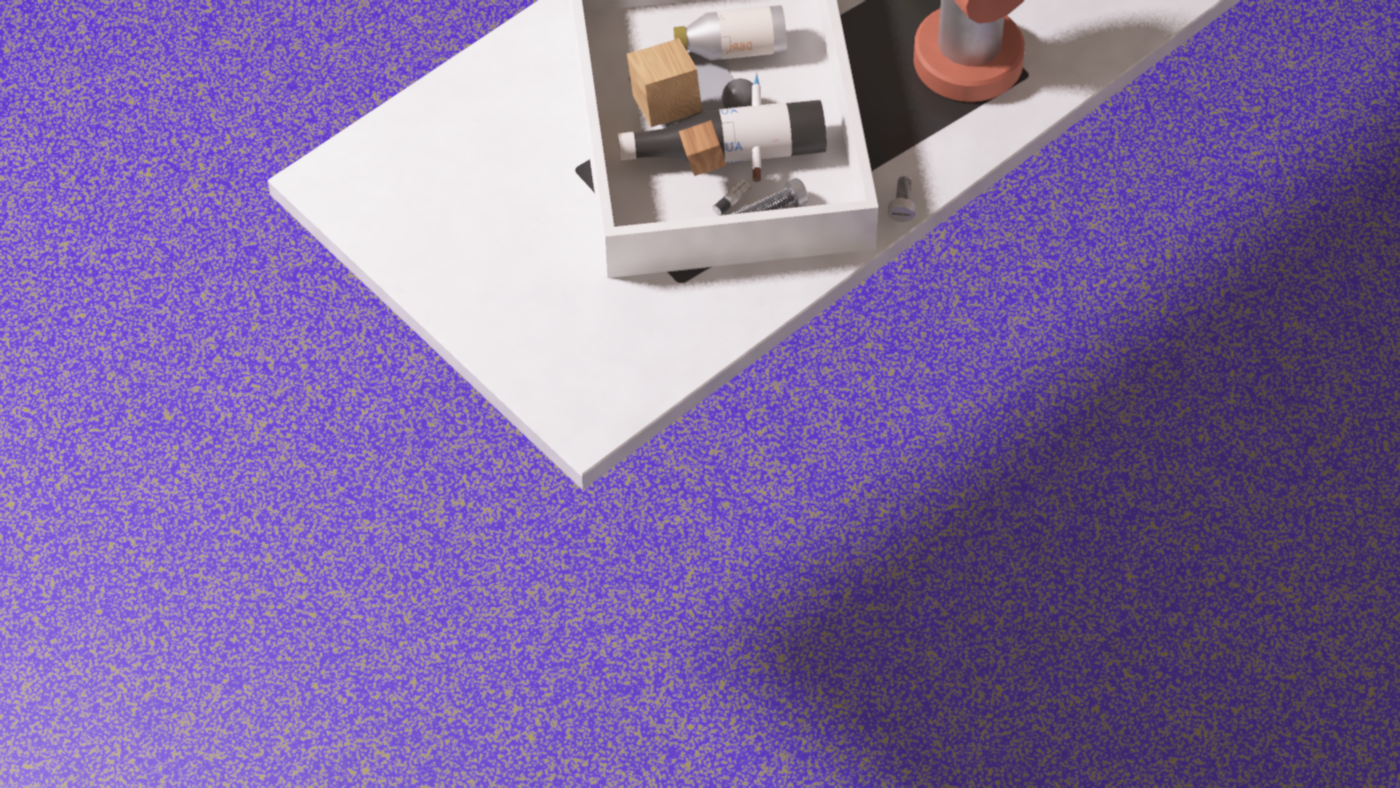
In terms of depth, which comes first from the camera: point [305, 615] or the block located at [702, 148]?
The block located at [702, 148]
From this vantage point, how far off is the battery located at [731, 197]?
3.66 m
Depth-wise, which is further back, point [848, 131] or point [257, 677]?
Point [257, 677]
